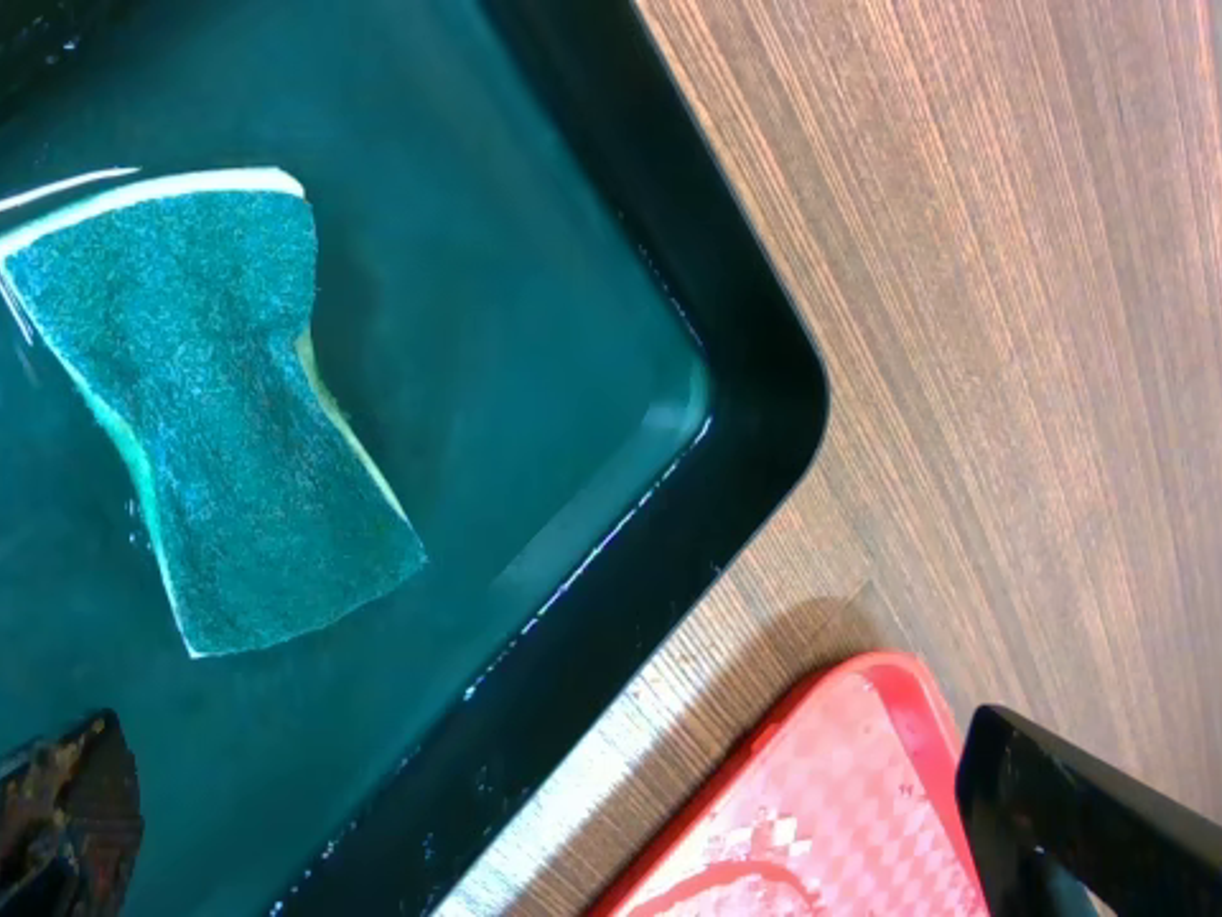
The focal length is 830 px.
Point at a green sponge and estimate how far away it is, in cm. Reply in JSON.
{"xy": [217, 406], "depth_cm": 15.7}
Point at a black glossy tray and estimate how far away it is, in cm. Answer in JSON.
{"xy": [754, 383], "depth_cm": 23.6}
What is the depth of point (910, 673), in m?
0.324
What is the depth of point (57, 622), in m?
0.175
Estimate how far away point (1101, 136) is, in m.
0.329
